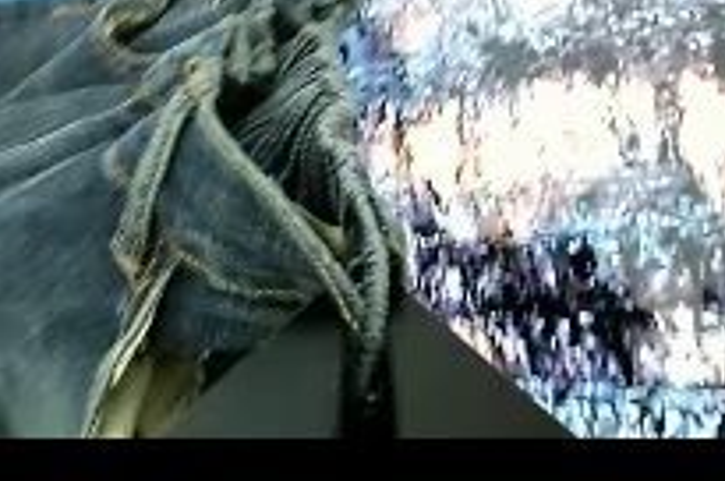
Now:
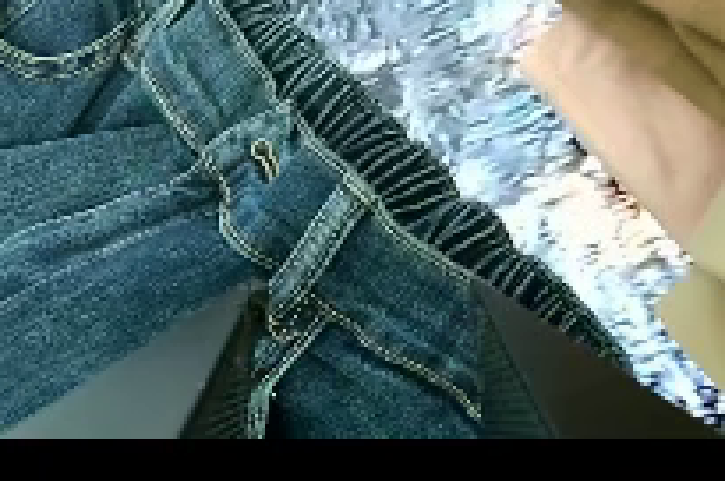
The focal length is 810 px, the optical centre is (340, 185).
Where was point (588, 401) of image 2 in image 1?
on the gripper
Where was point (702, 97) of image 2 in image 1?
out of view
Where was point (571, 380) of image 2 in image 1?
on the gripper
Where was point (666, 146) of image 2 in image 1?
out of view
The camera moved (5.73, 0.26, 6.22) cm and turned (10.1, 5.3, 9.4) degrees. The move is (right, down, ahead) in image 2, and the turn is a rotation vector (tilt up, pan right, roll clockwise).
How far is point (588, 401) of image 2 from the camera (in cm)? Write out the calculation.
In image 1: it moves with the camera, so can't triangulate
Depth ≈ 11.7 cm
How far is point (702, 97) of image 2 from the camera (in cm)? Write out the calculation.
In image 1: out of view, so can't triangulate
Depth ≈ 23.0 cm
